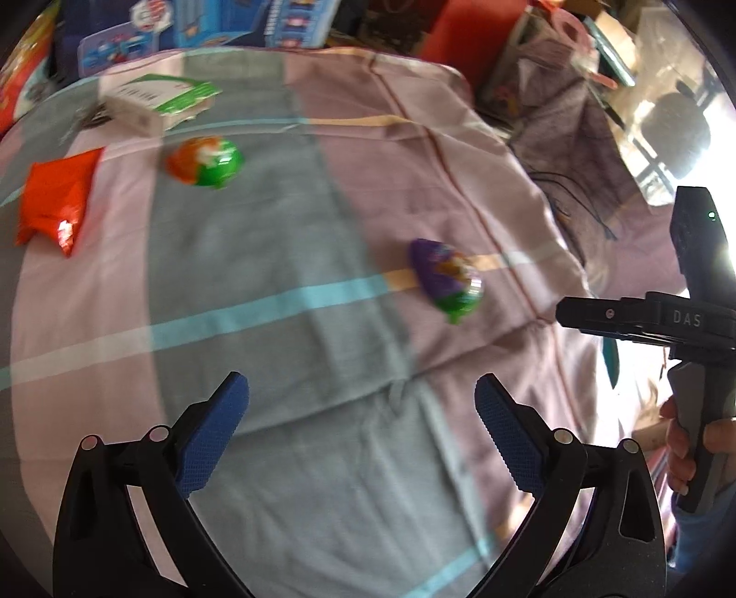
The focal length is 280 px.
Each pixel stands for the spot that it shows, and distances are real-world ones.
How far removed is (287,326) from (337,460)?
0.080m

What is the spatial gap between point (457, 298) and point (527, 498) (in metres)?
0.173

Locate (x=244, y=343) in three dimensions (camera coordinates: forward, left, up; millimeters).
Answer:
(145, 64, -25)

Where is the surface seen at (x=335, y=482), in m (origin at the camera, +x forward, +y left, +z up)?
(0.126, 0.013, -0.097)

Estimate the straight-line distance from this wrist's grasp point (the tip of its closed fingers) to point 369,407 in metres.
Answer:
0.035

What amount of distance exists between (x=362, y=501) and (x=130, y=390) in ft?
0.457

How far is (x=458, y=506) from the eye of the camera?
0.137 meters

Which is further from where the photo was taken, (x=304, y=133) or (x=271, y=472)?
(x=304, y=133)

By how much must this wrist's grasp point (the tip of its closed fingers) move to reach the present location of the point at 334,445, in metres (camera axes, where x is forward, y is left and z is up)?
(0.005, 0.013, -0.043)

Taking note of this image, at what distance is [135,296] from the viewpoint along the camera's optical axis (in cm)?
13.1

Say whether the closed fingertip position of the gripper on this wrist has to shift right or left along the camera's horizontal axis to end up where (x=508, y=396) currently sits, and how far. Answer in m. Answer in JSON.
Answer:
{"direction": "right", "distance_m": 0.054}

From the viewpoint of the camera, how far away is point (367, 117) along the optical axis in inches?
11.51

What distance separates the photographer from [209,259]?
0.522 feet

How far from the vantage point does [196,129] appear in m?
0.208

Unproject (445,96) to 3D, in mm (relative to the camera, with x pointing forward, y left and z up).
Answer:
(344, -135, 316)

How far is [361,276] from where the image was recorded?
0.192 metres

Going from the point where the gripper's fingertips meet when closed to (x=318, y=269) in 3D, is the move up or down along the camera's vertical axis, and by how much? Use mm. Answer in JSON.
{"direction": "up", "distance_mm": 54}

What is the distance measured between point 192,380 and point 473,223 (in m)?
0.274

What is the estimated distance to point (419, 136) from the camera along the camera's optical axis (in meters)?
0.296

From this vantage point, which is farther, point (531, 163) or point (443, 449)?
point (531, 163)

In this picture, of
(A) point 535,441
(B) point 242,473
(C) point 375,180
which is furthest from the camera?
(C) point 375,180

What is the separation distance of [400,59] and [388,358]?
46.0cm

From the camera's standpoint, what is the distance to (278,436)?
12.9 cm

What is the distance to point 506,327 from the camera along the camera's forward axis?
0.213 metres

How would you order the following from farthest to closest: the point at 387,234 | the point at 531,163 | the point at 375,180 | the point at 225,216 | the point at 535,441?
1. the point at 531,163
2. the point at 375,180
3. the point at 387,234
4. the point at 225,216
5. the point at 535,441

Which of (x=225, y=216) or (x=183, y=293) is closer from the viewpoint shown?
(x=183, y=293)

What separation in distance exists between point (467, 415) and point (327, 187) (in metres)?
0.204
